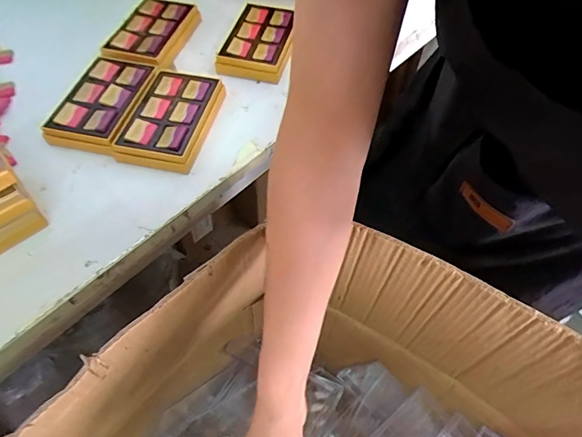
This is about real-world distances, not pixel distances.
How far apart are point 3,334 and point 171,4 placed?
1.912ft

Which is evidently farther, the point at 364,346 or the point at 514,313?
the point at 364,346

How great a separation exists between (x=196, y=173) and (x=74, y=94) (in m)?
0.224

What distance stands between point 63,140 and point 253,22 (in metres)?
0.370

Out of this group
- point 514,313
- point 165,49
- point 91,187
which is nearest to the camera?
point 514,313

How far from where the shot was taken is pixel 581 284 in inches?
15.48

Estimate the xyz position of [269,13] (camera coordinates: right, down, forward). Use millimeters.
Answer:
(-38, -366, 725)

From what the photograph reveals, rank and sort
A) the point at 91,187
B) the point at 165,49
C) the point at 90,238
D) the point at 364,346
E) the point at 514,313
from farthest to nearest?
the point at 165,49 → the point at 364,346 → the point at 91,187 → the point at 90,238 → the point at 514,313

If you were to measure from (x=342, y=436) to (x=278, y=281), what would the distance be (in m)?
0.454

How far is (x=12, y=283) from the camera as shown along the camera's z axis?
0.459 m

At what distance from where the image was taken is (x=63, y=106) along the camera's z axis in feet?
1.902

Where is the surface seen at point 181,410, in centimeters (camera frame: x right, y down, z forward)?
(-16.5, 29.0, 61.5)

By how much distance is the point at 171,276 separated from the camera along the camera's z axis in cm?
107.3

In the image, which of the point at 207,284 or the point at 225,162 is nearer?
the point at 207,284

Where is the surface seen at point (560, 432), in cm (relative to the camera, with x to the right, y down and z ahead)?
(28.8, 22.8, 43.3)

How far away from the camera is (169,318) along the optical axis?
0.374 metres

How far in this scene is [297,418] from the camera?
0.349 metres

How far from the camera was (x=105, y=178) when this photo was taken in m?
0.548

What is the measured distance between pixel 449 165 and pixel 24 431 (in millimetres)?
428

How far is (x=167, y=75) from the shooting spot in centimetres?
62.5

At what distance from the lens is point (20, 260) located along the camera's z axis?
473mm

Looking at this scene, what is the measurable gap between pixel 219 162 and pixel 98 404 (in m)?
0.322

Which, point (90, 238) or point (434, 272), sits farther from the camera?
point (90, 238)
